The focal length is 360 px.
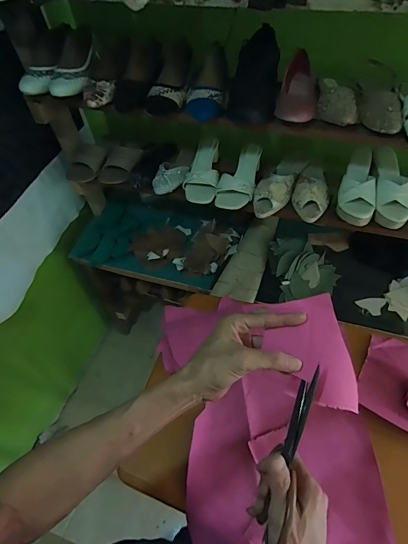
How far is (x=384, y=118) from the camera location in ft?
2.182

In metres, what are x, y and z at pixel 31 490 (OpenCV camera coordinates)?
(-0.174, 0.220, 0.360)

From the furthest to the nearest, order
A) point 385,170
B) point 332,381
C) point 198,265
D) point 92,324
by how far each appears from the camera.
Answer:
point 92,324 > point 198,265 > point 385,170 > point 332,381

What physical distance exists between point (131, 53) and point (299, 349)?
761 mm

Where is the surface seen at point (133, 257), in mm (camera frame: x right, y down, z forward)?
(-237, -47, 1192)

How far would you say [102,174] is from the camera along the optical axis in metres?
1.053

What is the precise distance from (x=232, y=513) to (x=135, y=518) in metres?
0.859

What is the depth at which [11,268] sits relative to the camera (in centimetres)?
107.0

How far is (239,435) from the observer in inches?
29.26

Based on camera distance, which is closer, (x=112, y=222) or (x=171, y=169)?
(x=171, y=169)

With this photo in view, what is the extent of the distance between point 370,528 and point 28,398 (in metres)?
1.137

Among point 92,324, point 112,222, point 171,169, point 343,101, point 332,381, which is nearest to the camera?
point 332,381

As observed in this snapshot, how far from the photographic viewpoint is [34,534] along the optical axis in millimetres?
366

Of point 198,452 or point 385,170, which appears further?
point 385,170

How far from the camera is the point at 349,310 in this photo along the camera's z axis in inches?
39.99

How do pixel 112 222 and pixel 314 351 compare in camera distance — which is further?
pixel 112 222

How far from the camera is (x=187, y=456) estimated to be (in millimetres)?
724

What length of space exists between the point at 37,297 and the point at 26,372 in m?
0.282

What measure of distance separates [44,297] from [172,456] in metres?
0.732

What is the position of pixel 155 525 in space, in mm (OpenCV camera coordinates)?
(-176, 915, 1291)

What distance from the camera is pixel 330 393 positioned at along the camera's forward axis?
0.403m

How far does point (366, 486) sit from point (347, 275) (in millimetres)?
570

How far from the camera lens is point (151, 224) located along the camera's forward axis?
49.59 inches
